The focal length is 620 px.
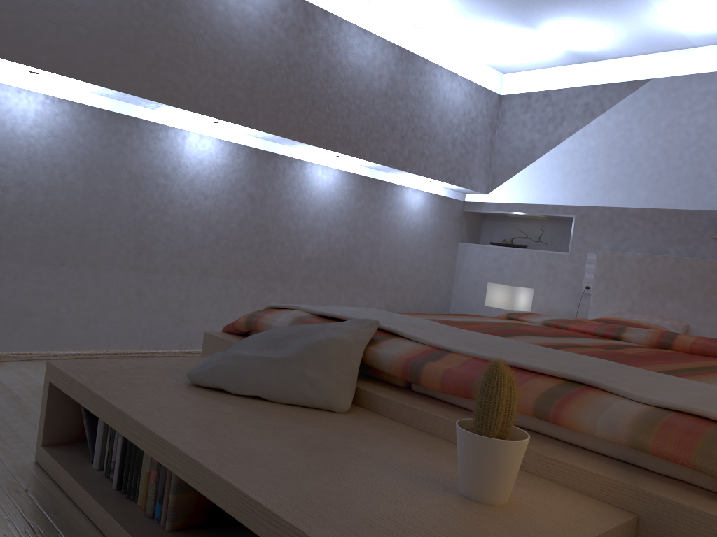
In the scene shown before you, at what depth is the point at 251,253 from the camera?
3908 mm

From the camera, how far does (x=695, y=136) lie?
4.05m

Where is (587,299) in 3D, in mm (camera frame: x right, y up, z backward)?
(1656, -225, -4484)

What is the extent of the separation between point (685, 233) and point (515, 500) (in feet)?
11.3

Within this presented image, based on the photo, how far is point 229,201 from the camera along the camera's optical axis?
3761 millimetres

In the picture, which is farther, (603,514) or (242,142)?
(242,142)

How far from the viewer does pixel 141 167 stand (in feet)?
11.0

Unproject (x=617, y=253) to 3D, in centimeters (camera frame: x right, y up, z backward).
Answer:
(177, 10, -425)

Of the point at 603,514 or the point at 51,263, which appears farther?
the point at 51,263

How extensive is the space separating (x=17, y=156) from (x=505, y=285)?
3075 mm

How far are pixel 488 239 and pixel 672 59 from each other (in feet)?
6.55

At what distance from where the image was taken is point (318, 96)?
386 centimetres

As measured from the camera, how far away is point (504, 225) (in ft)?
17.7

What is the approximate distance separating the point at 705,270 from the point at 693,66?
137cm

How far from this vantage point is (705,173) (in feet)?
13.1

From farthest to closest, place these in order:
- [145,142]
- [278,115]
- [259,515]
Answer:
[278,115], [145,142], [259,515]

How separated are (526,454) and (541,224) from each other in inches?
156

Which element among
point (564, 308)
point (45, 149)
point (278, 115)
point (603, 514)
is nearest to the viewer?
point (603, 514)

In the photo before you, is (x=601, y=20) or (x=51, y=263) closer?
(x=51, y=263)

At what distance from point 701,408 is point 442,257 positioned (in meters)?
3.88

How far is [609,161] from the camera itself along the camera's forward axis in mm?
4449

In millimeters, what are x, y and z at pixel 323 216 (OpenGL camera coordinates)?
(-239, 360, -4283)

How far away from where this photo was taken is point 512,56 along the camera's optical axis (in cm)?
472
